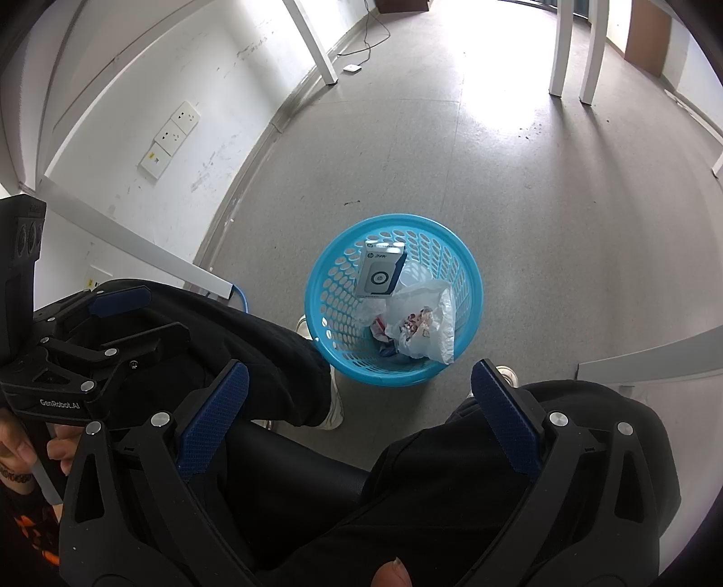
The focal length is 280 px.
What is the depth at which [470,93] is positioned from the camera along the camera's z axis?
31.19 inches

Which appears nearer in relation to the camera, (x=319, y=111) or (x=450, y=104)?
(x=450, y=104)

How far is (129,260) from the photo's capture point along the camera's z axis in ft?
1.813

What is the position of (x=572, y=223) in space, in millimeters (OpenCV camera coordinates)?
(559, -166, 556)

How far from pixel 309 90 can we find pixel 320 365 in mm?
1214

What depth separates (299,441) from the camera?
576 millimetres

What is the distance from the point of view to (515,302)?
54.8 cm

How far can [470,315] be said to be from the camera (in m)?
0.349

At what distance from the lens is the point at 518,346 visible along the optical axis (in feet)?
1.699

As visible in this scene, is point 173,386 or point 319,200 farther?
point 319,200

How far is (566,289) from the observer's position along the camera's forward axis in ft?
1.698

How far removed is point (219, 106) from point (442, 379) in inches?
39.94

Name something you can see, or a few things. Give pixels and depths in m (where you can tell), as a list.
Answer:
- crumpled clear plastic bag [425, 325]
- round blue plastic basket [470, 271]: 0.366 m

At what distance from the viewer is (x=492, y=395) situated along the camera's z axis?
8.8cm

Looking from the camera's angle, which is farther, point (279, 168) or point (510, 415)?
point (279, 168)

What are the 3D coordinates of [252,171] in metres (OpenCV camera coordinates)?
(-0.392, -0.426, 0.911)

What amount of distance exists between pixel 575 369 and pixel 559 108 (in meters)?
0.919

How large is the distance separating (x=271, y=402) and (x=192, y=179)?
2.365 ft
